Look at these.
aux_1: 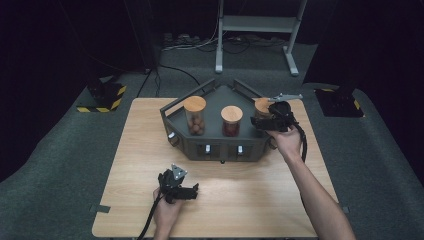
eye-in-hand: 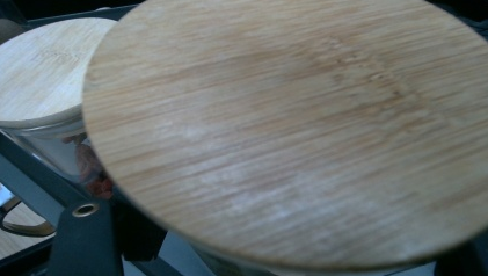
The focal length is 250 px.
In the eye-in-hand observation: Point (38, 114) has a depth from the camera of 0.085 metres.
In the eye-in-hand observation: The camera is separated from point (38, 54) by 0.106 metres.
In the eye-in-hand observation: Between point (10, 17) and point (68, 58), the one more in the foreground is point (68, 58).
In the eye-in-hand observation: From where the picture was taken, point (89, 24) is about 0.120 metres away.
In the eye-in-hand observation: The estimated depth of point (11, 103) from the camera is 0.089 metres.
